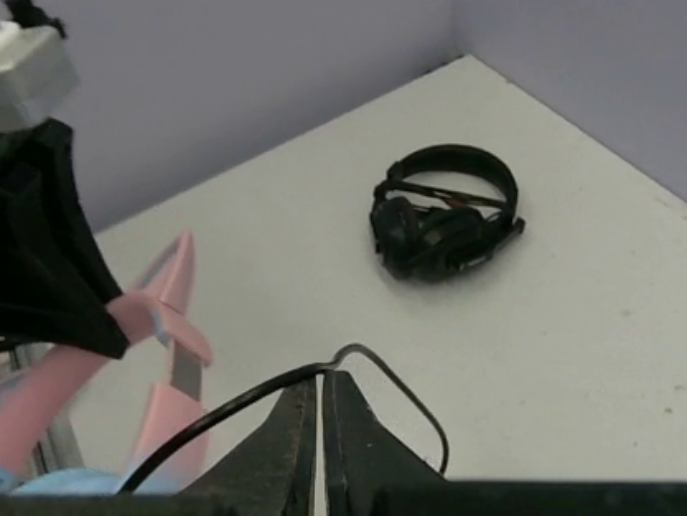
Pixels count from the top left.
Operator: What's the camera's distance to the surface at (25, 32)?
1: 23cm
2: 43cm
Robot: 1
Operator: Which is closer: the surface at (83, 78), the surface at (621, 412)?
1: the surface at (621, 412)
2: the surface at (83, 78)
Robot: 1
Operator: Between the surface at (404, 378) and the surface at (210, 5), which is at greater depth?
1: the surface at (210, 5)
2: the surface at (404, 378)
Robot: 1
